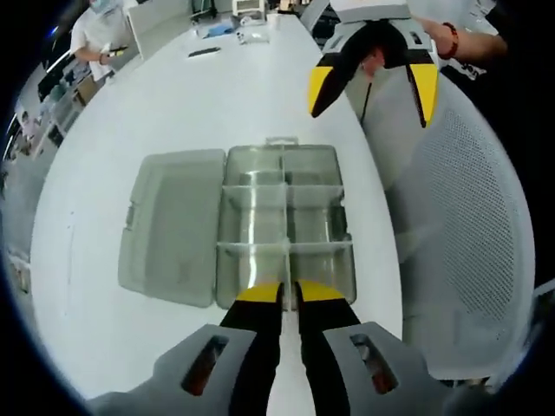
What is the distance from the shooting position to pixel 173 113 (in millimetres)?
285

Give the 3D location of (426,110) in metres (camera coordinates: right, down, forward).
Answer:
(0.087, -0.056, 0.079)

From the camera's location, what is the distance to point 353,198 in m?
0.221

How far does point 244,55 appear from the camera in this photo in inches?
15.91

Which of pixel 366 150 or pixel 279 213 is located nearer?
pixel 279 213

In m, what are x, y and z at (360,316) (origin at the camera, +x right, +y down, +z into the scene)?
(0.082, 0.127, 0.162)

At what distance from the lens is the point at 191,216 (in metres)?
0.170

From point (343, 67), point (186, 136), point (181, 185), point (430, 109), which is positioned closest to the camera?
point (430, 109)

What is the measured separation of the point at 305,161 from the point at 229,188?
0.302 ft

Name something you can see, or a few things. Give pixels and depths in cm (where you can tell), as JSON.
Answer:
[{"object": "mesh chair", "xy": [468, 251]}, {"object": "compartment box", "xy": [285, 224], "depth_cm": 20.1}, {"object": "white tabletop", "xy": [191, 104], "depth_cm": 29.4}, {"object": "thin clear divider", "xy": [284, 270]}]

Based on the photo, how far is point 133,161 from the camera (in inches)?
9.27

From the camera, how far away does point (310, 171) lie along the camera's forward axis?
0.217 metres

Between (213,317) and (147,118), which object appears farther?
(147,118)

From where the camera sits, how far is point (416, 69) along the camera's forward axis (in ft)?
0.257

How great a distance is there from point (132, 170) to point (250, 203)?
231 millimetres

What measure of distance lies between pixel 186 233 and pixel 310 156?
0.505 ft

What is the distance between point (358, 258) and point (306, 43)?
0.677 meters

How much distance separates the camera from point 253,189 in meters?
0.165
